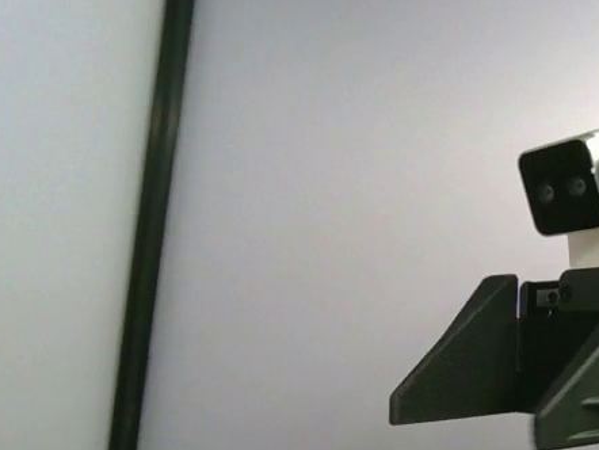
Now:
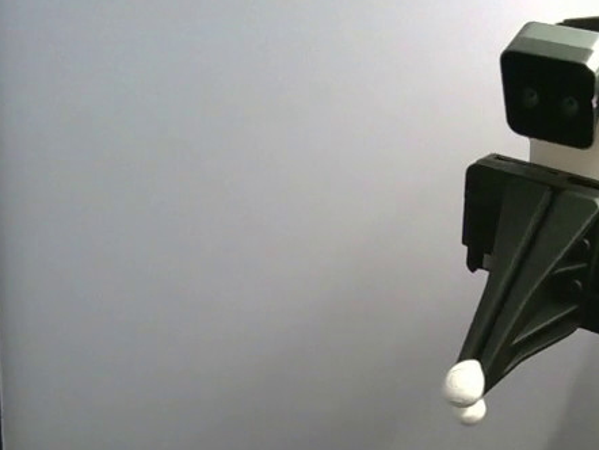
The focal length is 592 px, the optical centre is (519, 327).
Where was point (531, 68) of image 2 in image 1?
moved
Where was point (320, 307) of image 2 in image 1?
[414, 439]
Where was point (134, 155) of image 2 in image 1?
[270, 293]
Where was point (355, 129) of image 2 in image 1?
[460, 276]
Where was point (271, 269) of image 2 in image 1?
[373, 400]
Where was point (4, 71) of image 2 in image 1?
[183, 223]
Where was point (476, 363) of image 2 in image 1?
moved
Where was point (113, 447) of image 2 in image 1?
out of view
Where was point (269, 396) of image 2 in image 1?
out of view
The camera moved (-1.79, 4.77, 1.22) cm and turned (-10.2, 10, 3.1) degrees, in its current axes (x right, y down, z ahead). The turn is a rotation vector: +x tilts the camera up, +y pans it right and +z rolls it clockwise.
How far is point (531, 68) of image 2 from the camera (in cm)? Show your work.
Same point in image 1: it moved, so can't triangulate
Estimated depth: about 24.1 cm
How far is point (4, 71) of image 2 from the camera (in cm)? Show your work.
Same point in image 1: (183, 223)
Lens distortion: too large to triangulate
Estimated depth: about 68.6 cm
